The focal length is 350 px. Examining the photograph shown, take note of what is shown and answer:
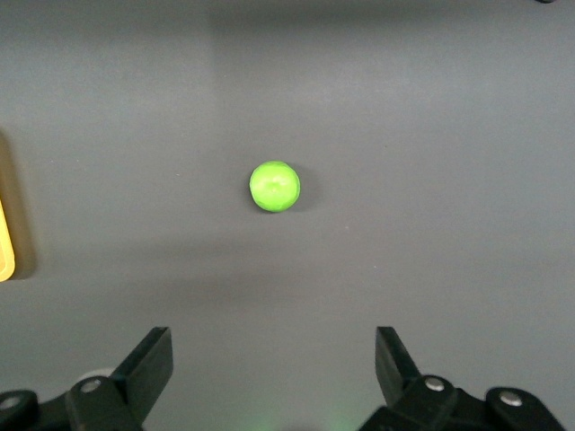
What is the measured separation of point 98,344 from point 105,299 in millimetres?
95

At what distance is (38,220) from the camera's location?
0.590m

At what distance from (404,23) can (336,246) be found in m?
0.362

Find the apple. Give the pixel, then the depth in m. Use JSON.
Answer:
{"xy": [274, 186], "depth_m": 0.511}

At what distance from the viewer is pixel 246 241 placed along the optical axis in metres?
0.596

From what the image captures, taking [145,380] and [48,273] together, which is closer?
[145,380]

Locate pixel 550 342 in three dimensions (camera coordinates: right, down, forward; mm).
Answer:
(480, 232, 635)

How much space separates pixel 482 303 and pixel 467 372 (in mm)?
143

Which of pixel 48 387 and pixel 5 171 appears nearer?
pixel 5 171

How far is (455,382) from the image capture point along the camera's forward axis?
65.6 centimetres

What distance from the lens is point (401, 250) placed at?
0.597 m

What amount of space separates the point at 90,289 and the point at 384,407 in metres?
0.659

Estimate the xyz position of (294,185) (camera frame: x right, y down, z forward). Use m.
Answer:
(0.007, -0.047, 0.522)

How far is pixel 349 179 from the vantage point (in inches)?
22.46

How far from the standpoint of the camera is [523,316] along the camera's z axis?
0.623 metres

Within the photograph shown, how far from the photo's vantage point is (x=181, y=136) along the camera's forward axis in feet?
1.827

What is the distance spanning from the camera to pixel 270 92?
541 millimetres

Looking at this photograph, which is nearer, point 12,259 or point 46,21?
point 46,21
